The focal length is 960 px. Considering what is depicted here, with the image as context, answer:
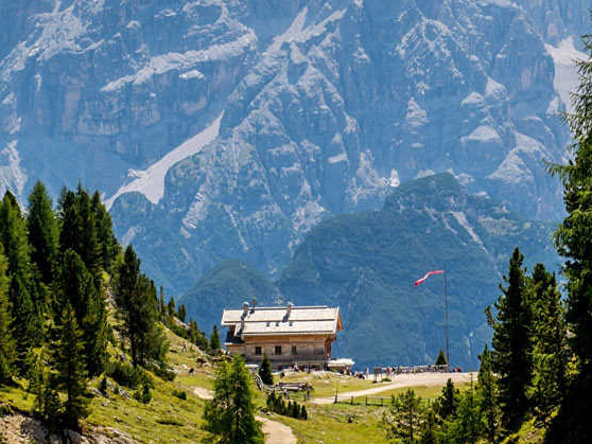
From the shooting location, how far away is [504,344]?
72.0 m

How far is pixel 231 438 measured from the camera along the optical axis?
3172 inches

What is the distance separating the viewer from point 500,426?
231 feet

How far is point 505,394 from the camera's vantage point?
72.4 meters

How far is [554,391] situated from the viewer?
186 feet

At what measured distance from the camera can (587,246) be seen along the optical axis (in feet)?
168

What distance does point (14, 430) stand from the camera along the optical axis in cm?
7926

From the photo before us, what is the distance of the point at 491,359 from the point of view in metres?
75.7
